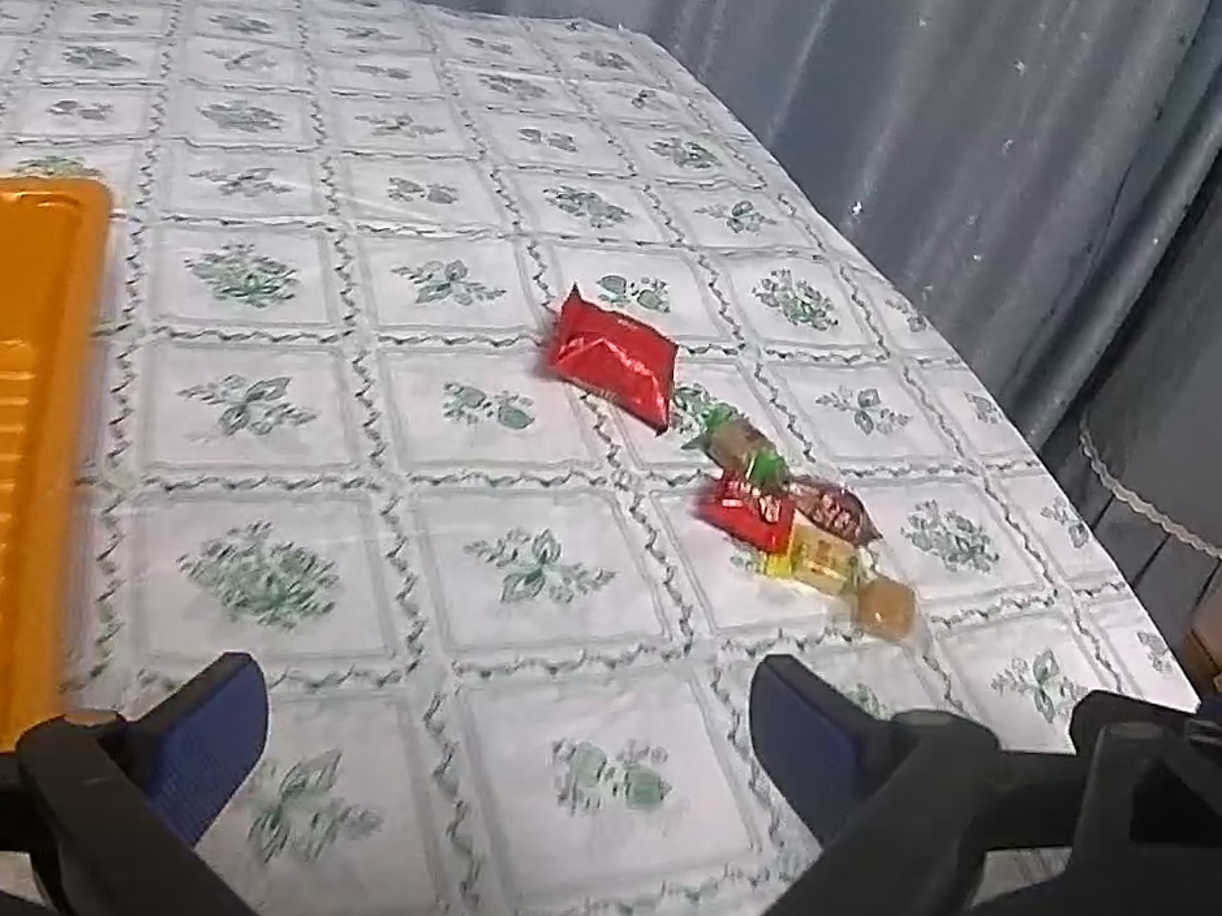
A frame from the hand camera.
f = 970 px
Width-wise, the red candy seen at (603, 353) comes in at 1.5 inches.
The camera's distance to the red candy seen at (603, 353) comes out to 16.8 inches.
End to end, the red candy seen at (603, 353) spans about 2.3 inches.
